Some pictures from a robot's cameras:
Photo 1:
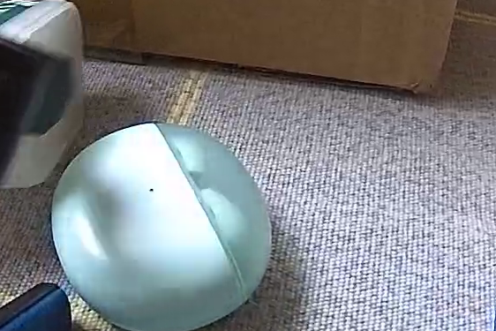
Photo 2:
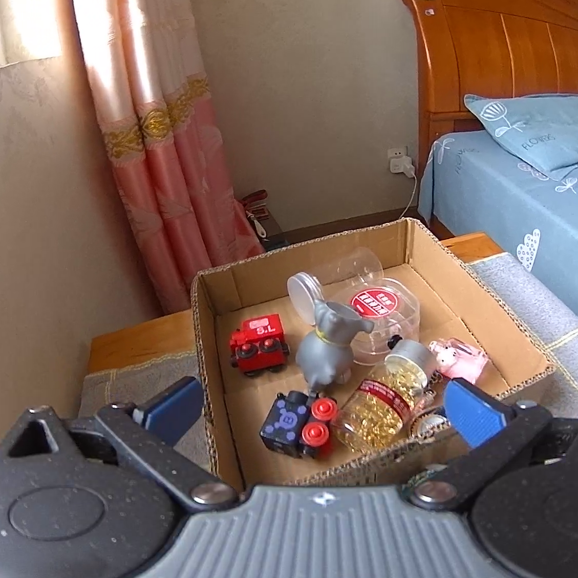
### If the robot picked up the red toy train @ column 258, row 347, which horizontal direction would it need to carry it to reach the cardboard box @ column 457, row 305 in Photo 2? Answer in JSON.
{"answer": "right"}

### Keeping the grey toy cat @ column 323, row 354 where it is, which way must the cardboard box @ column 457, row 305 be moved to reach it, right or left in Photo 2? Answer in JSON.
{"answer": "left"}

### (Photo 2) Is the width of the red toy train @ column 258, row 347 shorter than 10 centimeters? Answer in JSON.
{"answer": true}

